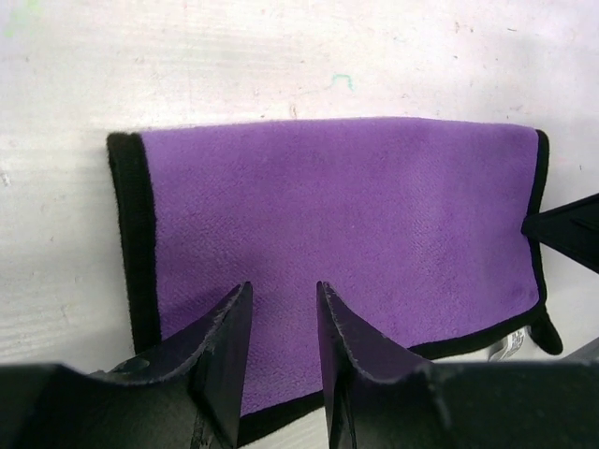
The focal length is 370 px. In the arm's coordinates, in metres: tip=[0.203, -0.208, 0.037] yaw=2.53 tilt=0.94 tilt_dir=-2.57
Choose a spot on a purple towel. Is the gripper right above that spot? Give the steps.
Purple towel: at (402, 210)
Going straight down, the gripper lands at: (261, 279)
Gap right in the picture ≈ 0.084 m
Gap up in the picture ≈ 0.034 m
Picture right, in the arm's axes = (cos(yaw), sin(yaw)) = (cos(2.53), sin(2.53)) = (-0.819, 0.574)
Picture up, in the arm's axes = (-sin(yaw), cos(yaw)) = (-0.574, -0.819)
Move = gap right × picture right + gap up × picture up = 0.084 × (-0.819, 0.574) + 0.034 × (-0.574, -0.819) = (-0.088, 0.020) m
Goal = tip + move = (0.203, -0.208) + (-0.088, 0.020) = (0.115, -0.188) m
Length of the move = √((-0.088)² + 0.020²) = 0.090 m
Lined up (within 0.02 m)? 0.090 ≥ 0.02, so no
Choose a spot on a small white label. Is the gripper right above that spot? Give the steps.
Small white label: at (506, 348)
Going straight down, the gripper lands at: (261, 279)
Gap right in the picture ≈ 0.181 m
Gap up in the picture ≈ -0.059 m
Picture right, in the arm's axes = (cos(yaw), sin(yaw)) = (cos(2.53), sin(2.53)) = (-0.819, 0.574)
Picture up, in the arm's axes = (-sin(yaw), cos(yaw)) = (-0.574, -0.819)
Move = gap right × picture right + gap up × picture up = 0.181 × (-0.819, 0.574) + (-0.059) × (-0.574, -0.819) = (-0.114, 0.152) m
Goal = tip + move = (0.203, -0.208) + (-0.114, 0.152) = (0.089, -0.056) m
Length of the move = √((-0.114)² + 0.152²) = 0.190 m
Lined up (within 0.02 m)? 0.190 ≥ 0.02, so no
